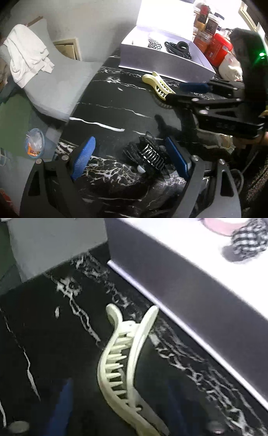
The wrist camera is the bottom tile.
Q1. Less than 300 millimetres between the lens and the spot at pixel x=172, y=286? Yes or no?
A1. Yes.

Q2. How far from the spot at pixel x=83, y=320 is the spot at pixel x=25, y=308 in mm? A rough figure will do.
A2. 59

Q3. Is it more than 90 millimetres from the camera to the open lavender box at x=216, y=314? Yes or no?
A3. Yes.

